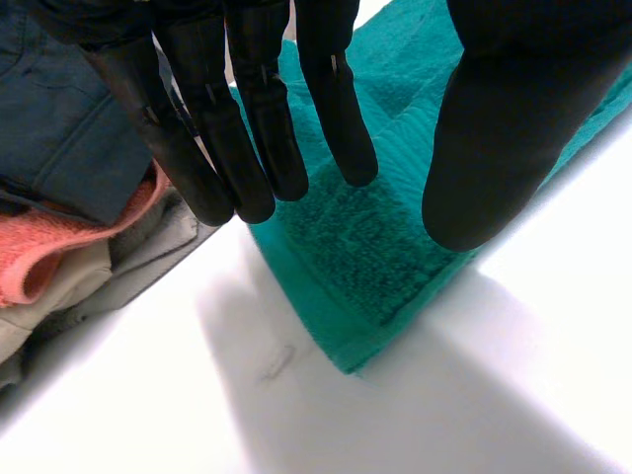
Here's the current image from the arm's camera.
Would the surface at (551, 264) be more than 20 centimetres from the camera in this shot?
No
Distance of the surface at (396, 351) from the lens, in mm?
122 millimetres
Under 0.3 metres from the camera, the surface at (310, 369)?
Yes
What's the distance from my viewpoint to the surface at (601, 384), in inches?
3.8 inches
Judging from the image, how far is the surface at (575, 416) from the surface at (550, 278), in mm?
41 millimetres
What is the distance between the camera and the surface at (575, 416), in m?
0.093 metres
